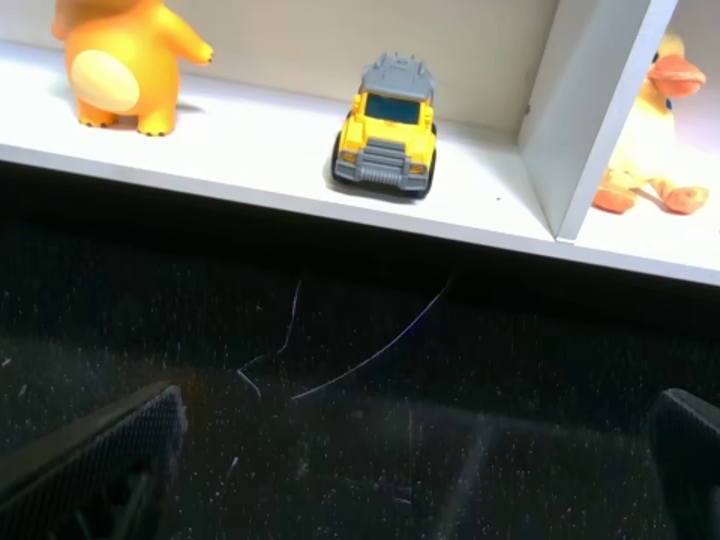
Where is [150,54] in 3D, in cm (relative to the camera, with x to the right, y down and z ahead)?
(-13.1, -13.6, 31.3)

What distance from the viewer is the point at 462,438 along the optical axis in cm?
27.7

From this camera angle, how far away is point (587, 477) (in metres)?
0.26

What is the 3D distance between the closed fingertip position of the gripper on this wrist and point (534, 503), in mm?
195

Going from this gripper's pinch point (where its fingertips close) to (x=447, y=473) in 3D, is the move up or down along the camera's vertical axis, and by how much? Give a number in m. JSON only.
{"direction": "down", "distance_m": 0.073}

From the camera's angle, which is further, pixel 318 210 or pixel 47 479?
pixel 318 210

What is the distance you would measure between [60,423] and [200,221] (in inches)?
8.48

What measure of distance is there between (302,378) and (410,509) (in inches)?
3.98

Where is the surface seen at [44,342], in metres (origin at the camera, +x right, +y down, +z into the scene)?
(-0.189, 0.044, 0.300)

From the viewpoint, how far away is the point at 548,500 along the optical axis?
251 mm

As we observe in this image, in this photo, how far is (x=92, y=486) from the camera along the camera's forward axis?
71 mm

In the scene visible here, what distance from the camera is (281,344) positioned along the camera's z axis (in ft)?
1.06

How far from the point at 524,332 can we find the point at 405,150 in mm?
174

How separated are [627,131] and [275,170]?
0.806 ft

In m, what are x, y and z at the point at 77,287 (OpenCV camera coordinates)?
(-0.194, 0.012, 0.344)

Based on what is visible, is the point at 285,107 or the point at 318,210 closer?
the point at 318,210

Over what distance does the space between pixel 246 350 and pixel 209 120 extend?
0.18 m

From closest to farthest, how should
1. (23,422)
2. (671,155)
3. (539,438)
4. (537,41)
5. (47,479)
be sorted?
(47,479) < (23,422) < (539,438) < (671,155) < (537,41)

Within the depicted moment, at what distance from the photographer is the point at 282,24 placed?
41.9cm

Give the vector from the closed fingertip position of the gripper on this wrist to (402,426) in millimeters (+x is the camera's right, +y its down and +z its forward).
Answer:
(19, 54, 183)

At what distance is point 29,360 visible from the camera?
28.7 cm

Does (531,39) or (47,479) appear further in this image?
(531,39)

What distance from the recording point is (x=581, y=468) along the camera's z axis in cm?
26.9

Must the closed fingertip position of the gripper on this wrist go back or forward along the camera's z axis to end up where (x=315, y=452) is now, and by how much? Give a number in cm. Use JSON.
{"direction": "forward", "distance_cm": 16.4}

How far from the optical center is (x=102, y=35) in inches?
11.90

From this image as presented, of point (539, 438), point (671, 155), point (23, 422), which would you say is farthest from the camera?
point (671, 155)

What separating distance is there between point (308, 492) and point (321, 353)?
9.8cm
